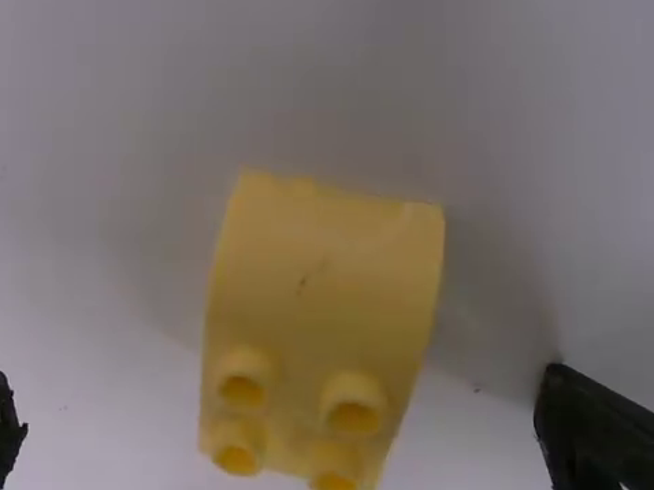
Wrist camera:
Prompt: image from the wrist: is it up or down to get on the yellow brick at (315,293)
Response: Up, toward the yellow brick at (315,293).

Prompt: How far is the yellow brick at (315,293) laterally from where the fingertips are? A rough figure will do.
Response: 5 mm right to line up with the yellow brick at (315,293).

